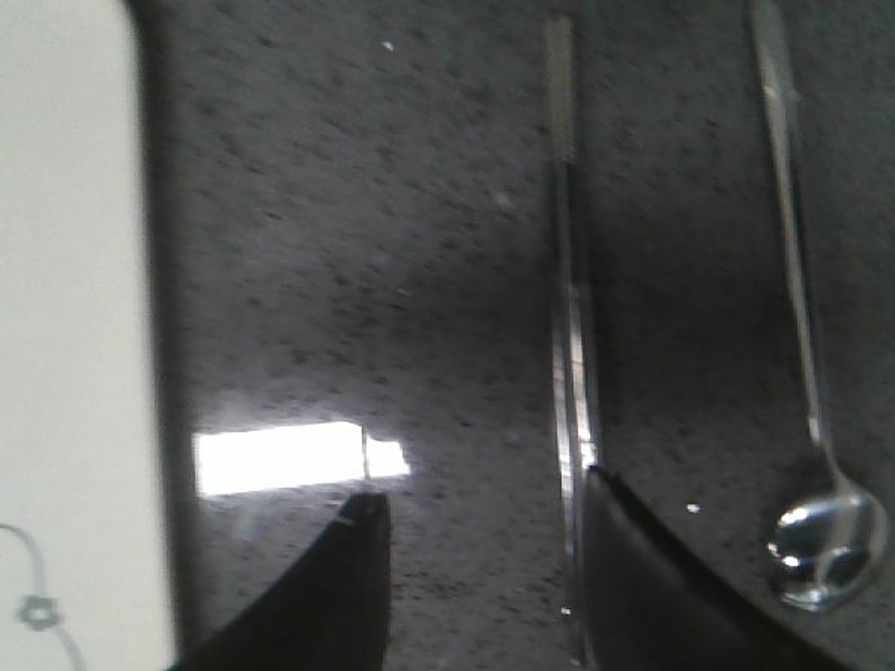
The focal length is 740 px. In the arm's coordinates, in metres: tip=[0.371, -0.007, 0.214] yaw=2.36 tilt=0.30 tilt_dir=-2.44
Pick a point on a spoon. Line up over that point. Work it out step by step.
Spoon: at (829, 539)
Spot straight below the gripper: (482, 430)
Offset right in the image ≈ 0.104 m
Offset up in the image ≈ -0.036 m
Image right, in the arm's axes = (cos(yaw), sin(yaw)) = (cos(2.36), sin(2.36)) = (-0.710, 0.704)
Image up, in the arm's axes = (-sin(yaw), cos(yaw)) = (-0.704, -0.710)
Move = offset right · image right + offset up · image up = 0.104 · (-0.710, 0.704) + (-0.036) · (-0.704, -0.710) = (-0.048, 0.099) m
Goal = tip + move = (0.371, -0.007) + (-0.048, 0.099) = (0.323, 0.092) m
Distance to move = √((-0.048)² + 0.099²) = 0.110 m
Lined up to begin with (within 0.02 m)? 0.110 ≥ 0.02, so no
